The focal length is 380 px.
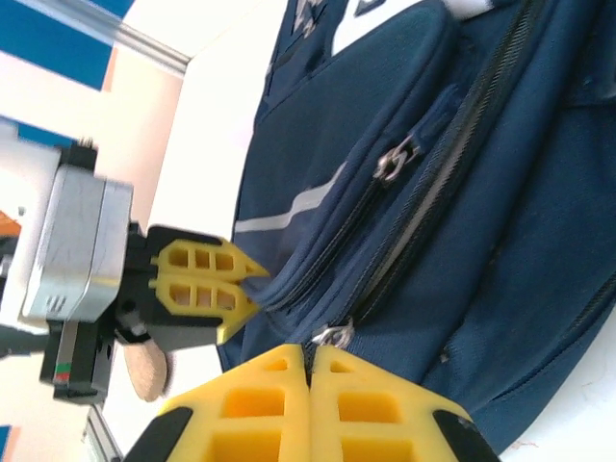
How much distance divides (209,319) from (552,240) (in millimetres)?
153

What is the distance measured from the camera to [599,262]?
0.443 feet

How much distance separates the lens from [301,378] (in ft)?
0.241

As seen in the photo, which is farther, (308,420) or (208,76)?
(208,76)

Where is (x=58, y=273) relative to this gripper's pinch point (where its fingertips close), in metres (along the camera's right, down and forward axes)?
(-0.075, -0.021, 0.018)

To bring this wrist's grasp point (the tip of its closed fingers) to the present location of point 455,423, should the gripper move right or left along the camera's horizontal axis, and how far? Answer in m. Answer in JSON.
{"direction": "right", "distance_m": 0.022}

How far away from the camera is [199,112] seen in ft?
2.164

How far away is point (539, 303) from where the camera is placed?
14.3 cm

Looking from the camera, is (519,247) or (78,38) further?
(78,38)

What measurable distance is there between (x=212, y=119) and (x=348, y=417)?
0.597 meters

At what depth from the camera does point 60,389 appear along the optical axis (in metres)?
0.155

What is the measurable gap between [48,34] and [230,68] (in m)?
0.377

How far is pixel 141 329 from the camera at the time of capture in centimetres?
19.2

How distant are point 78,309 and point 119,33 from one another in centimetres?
79.6

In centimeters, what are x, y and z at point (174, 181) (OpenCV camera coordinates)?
(-23.6, -8.9, 67.7)

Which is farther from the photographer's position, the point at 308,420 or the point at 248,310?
the point at 248,310

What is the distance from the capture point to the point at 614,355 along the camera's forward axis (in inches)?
6.54

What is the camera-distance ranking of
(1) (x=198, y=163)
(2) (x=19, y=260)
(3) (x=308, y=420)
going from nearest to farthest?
(3) (x=308, y=420) → (2) (x=19, y=260) → (1) (x=198, y=163)

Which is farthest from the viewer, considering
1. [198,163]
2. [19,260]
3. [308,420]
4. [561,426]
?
[198,163]

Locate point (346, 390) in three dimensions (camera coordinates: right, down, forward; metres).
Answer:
(0.008, 0.030, 0.071)

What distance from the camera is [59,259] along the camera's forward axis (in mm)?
113

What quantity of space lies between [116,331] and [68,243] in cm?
9.5

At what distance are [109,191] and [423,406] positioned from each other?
117 millimetres

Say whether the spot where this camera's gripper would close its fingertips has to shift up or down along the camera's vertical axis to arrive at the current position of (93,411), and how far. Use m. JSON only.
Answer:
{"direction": "down", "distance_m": 0.327}

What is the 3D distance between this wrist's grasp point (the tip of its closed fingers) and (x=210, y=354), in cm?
37.7

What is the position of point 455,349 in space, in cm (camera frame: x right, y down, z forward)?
(6.1, 4.8, 15.3)

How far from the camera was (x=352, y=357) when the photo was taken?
84mm
